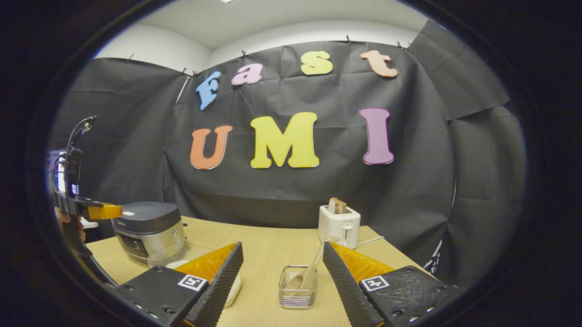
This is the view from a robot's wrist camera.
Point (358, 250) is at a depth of 0.479 m.
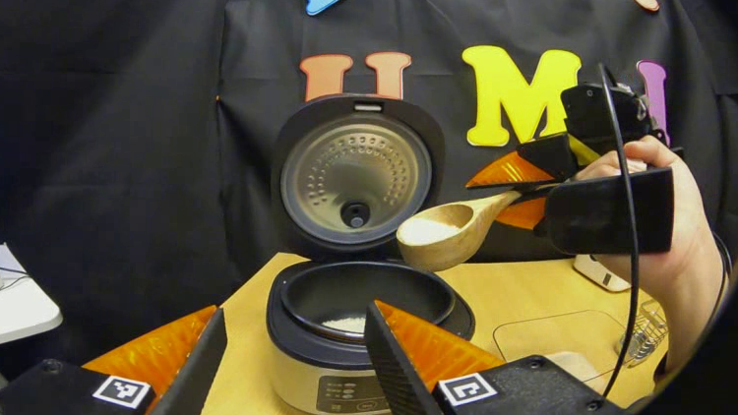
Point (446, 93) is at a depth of 0.720 m.
